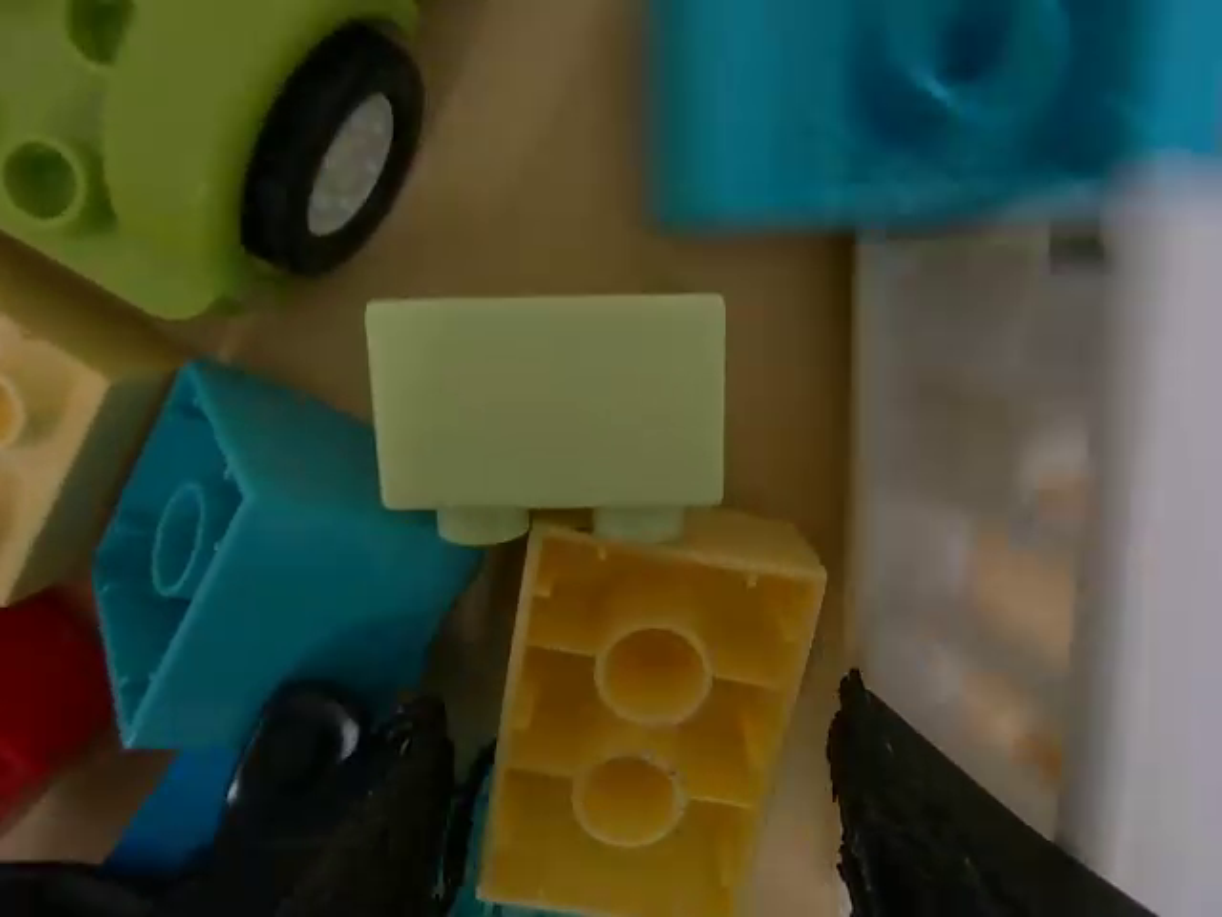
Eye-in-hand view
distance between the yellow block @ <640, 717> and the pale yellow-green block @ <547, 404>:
37 mm
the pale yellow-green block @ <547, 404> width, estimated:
19 mm
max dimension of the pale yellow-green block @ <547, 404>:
32 mm
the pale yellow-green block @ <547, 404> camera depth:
68 mm
